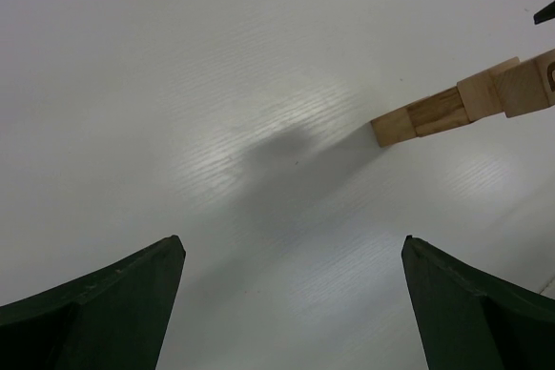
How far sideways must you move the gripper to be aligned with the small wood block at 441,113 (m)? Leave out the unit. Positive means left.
-0.112
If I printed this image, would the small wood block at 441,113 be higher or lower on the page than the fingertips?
higher
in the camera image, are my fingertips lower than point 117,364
no
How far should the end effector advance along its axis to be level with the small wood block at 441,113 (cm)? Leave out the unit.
15.5
